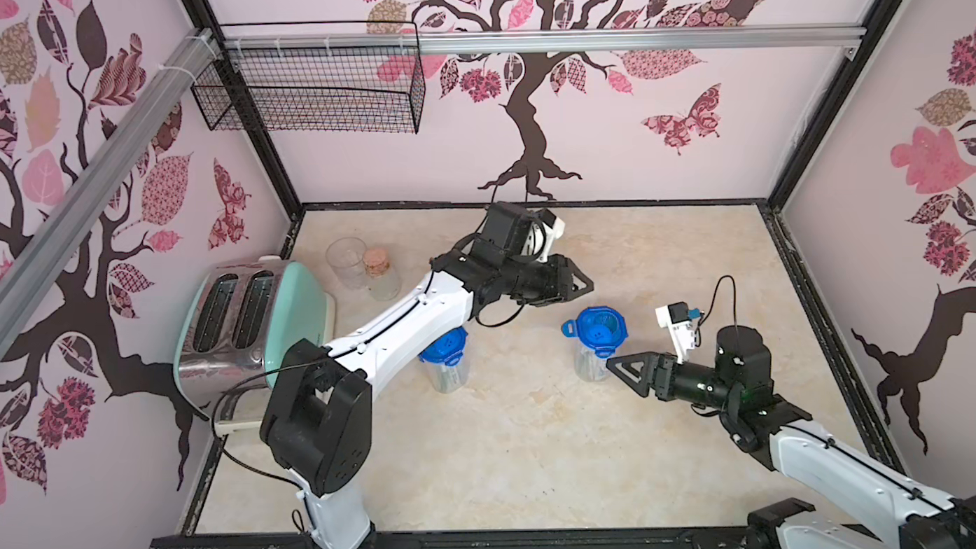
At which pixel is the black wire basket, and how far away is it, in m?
(386, 89), 0.821 m
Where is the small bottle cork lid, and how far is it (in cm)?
(384, 284), 105.1 cm
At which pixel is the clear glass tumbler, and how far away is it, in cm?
(346, 255), 109.3 cm
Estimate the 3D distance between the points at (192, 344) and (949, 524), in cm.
95.7
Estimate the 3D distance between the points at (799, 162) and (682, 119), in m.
0.292
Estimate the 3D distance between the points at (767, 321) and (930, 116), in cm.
44.6
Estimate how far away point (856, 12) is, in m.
0.933
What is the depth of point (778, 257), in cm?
113.6
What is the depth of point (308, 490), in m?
0.504
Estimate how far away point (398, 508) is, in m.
0.814
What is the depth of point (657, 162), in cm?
120.2
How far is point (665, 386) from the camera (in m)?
0.724
